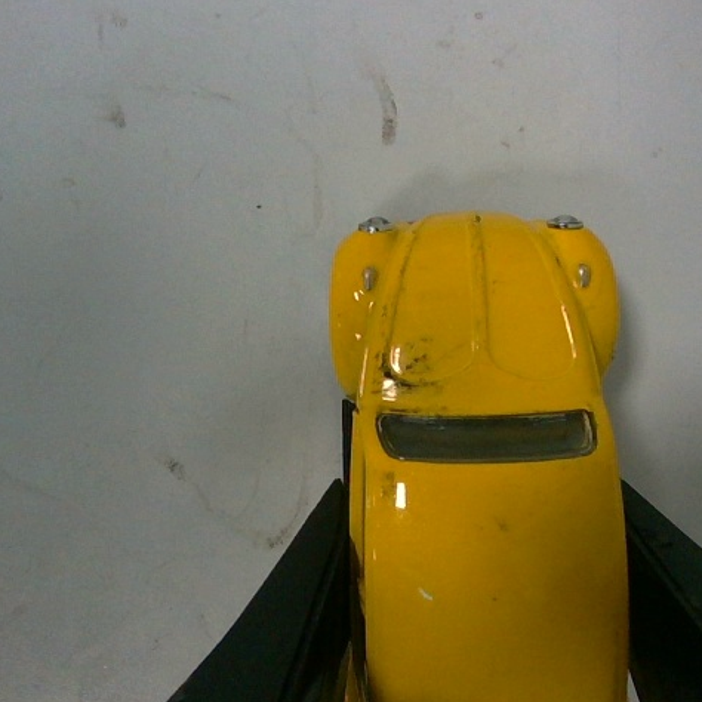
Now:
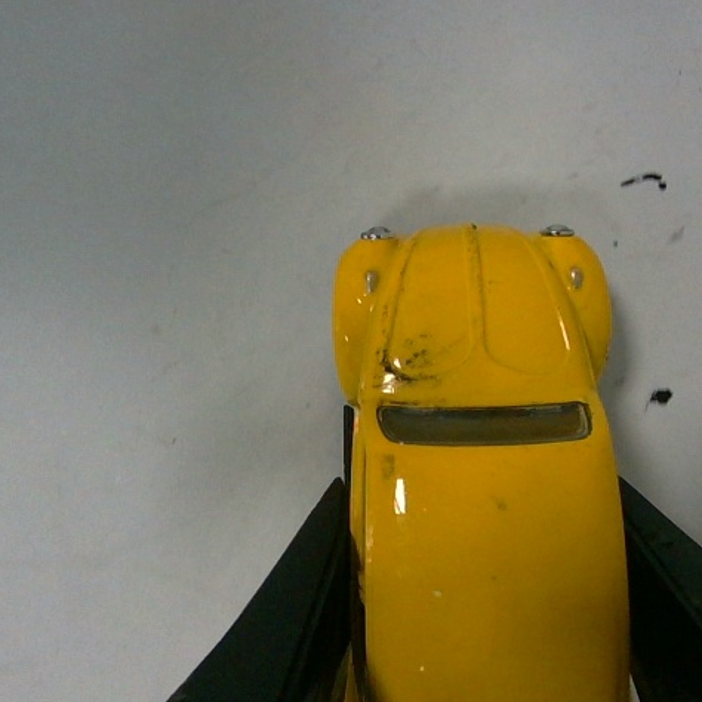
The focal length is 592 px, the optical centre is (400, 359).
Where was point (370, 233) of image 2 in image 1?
moved
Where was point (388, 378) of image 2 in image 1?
moved
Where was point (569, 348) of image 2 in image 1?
moved
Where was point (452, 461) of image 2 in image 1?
moved
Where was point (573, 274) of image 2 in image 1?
moved
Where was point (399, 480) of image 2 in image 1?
moved
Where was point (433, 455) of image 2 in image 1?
moved
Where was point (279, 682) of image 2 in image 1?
on the gripper
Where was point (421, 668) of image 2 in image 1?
moved
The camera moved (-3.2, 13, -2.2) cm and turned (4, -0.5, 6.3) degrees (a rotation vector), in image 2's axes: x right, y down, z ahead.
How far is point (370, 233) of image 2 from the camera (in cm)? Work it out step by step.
Match in image 1: it moved, so can't triangulate
Depth by eye ≈ 10.1 cm
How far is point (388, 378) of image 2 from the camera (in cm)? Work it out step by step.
Match in image 1: it moved, so can't triangulate
Depth by eye ≈ 8.7 cm
